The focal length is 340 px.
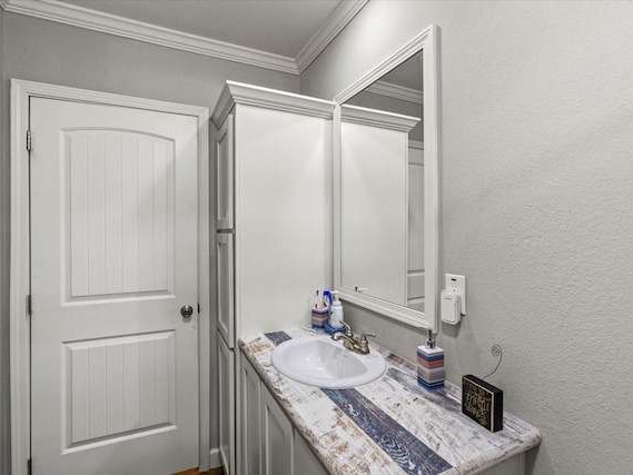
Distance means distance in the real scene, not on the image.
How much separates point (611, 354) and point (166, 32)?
239cm

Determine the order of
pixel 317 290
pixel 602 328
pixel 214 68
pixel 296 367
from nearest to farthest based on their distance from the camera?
pixel 602 328
pixel 296 367
pixel 317 290
pixel 214 68

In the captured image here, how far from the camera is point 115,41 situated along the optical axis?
6.14 ft

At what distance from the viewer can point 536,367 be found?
88 cm

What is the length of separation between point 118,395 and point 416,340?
163cm

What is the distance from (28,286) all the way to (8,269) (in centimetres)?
11

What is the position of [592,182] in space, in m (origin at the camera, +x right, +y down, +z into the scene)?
(0.63, -0.12, 0.77)

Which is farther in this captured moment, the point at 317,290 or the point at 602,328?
the point at 317,290

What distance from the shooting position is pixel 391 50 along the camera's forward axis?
4.63 ft

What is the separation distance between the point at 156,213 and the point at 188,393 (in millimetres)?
1065

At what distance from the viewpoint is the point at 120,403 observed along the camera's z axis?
1.86m

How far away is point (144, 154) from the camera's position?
190 centimetres

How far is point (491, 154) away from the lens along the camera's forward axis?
100 centimetres

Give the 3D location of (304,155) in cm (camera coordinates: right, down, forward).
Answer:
(-6, -42, 174)

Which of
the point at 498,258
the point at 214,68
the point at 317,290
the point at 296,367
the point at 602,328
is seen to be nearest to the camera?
the point at 602,328

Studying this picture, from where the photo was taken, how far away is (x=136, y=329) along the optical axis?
6.20 ft

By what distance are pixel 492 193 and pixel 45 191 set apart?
2009 millimetres

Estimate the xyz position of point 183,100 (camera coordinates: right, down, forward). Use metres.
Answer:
(-0.79, -0.81, 2.02)

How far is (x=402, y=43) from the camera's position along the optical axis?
4.42 feet

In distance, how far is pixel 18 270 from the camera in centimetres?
166

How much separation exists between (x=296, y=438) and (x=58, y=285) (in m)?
1.51

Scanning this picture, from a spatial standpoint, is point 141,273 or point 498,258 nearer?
point 498,258
